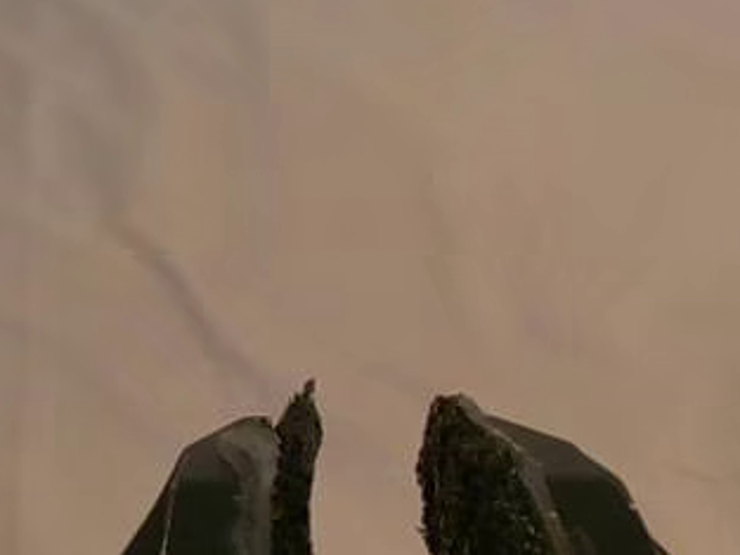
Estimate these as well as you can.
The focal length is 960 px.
Of point 585,336 and point 504,166, the shallower in depth is point 585,336.
The distance from the camera to point 275,199 exceeds that to point 573,355 by 0.07 m.
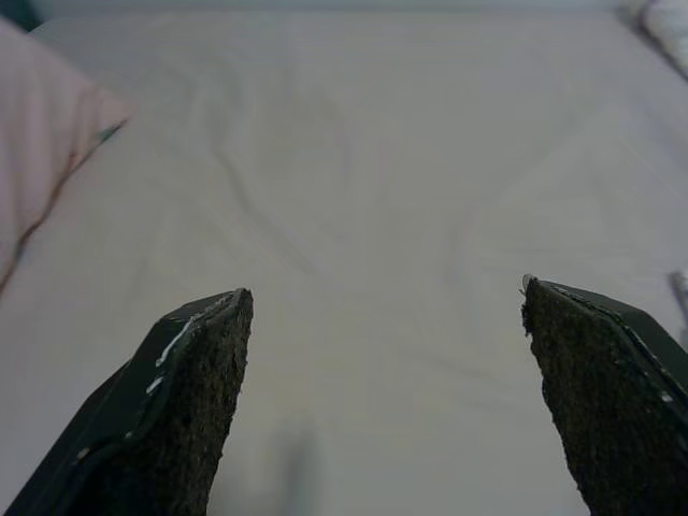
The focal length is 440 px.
Of point 412,263 and point 214,191, the shallower in depth is point 412,263.
The distance from the camera to point 172,184 exceeds that to point 592,276 by 0.10 m.
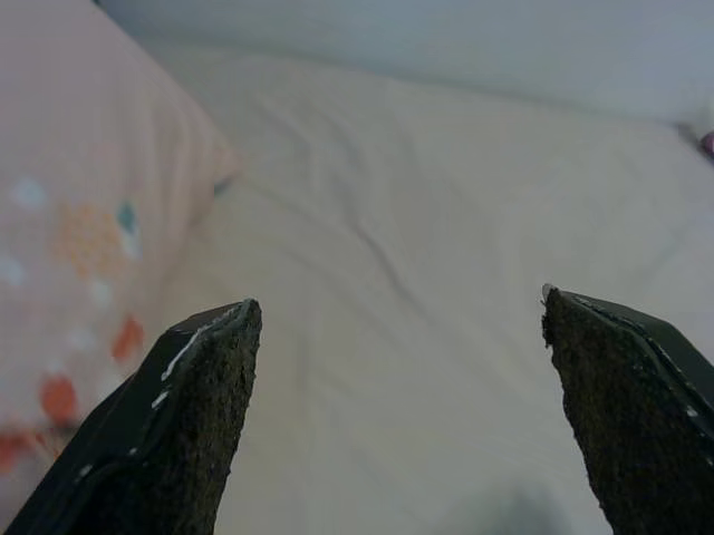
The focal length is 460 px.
Of point 81,429 and point 310,262, the shallower in depth is point 81,429.
The distance from the camera to point 286,80 exceeds that to point 354,317 by 0.34 m.
